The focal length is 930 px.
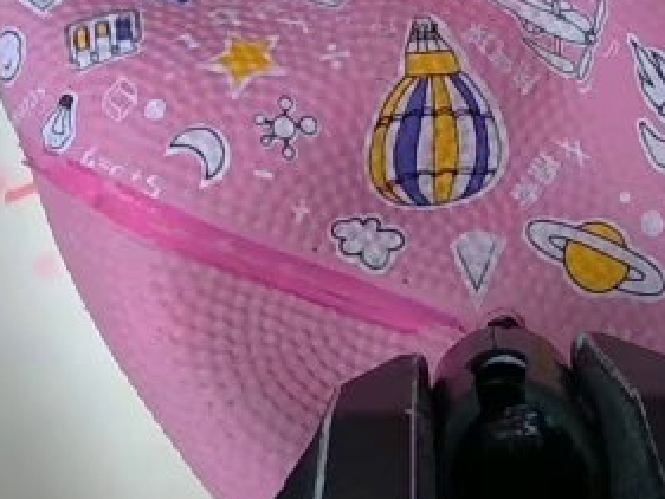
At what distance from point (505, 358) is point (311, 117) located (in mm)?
43

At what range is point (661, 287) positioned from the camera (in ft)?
0.36

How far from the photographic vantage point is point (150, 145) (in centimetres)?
11.8

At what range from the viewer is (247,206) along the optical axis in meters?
0.12

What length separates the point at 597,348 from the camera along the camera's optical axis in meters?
0.09

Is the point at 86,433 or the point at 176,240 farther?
the point at 86,433

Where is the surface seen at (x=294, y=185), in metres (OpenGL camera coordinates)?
(-0.004, 0.008, -0.117)

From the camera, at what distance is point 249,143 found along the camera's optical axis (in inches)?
4.63

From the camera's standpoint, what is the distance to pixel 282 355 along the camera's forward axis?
0.380ft

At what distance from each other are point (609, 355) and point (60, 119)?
75mm

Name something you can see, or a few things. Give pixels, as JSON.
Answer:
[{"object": "needle", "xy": [509, 448]}]

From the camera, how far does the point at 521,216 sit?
11.8 centimetres

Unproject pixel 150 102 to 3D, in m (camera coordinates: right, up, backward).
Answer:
(-0.022, 0.018, -0.120)

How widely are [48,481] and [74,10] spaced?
116mm

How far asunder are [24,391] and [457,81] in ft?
0.46

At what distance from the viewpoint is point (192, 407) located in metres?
0.12

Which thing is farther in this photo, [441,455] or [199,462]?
[199,462]

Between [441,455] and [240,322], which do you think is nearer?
[441,455]
